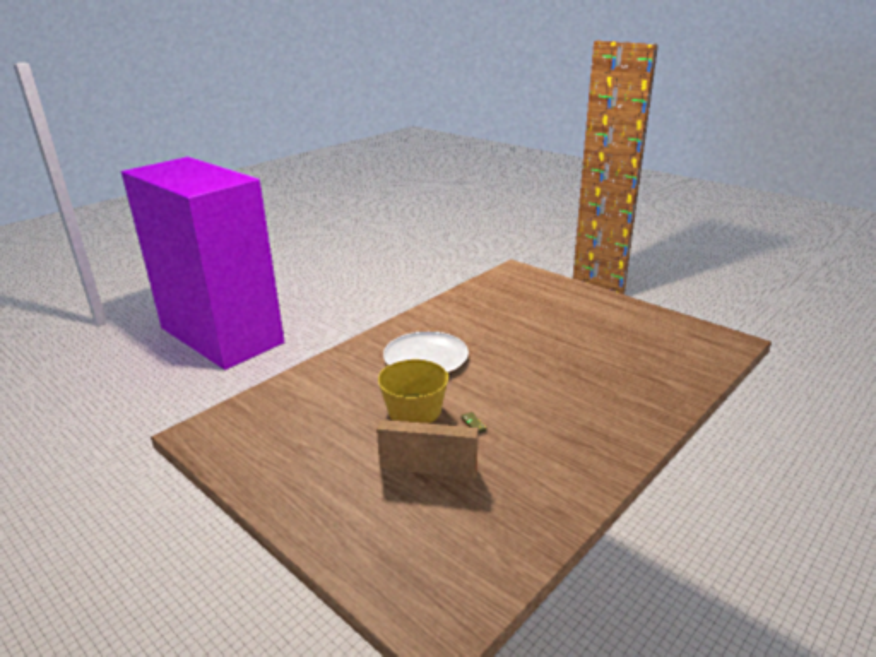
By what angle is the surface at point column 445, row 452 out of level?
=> 90°
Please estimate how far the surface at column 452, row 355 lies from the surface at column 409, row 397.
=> 28.0cm
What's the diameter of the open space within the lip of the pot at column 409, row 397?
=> 12.6cm
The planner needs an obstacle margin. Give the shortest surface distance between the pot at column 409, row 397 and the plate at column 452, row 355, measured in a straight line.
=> 4.3cm
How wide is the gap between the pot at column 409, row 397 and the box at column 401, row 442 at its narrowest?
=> 8.0cm
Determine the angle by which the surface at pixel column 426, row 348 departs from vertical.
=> 88°
